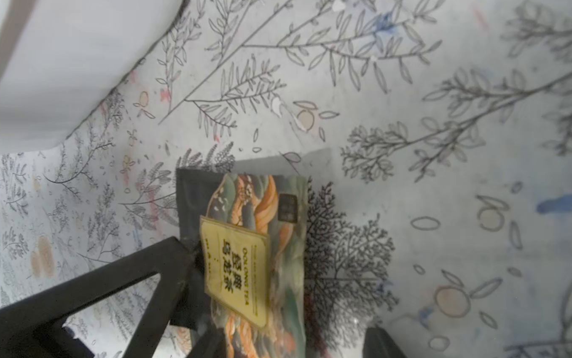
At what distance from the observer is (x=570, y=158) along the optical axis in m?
0.07

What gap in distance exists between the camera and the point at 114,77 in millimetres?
157

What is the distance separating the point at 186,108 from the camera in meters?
0.14

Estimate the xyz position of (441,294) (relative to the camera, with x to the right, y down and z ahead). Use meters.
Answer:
(0.047, 0.033, 0.084)

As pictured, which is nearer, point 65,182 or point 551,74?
point 551,74

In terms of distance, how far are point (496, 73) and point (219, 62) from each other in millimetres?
102

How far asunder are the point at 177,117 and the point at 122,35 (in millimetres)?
39

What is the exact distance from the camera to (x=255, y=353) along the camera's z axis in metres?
0.12

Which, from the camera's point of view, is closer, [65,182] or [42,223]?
[65,182]

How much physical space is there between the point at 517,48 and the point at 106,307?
0.28 metres

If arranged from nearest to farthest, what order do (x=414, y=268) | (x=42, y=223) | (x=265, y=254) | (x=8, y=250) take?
(x=414, y=268) → (x=265, y=254) → (x=42, y=223) → (x=8, y=250)

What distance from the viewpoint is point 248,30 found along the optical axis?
0.380 ft

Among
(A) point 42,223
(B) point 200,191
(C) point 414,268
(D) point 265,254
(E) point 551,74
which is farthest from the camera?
(A) point 42,223

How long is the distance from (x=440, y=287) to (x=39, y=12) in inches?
6.07

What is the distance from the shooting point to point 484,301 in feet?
0.26

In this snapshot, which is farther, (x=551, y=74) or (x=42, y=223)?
(x=42, y=223)

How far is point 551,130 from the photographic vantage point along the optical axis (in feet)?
0.22

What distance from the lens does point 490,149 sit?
74mm

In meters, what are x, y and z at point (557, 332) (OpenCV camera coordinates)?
(0.069, 0.036, 0.069)

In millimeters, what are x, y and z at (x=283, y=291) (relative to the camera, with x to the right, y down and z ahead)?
(-1, 38, 103)

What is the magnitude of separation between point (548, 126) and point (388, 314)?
6.7 cm

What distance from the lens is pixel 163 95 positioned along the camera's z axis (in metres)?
0.15

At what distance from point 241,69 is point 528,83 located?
96mm
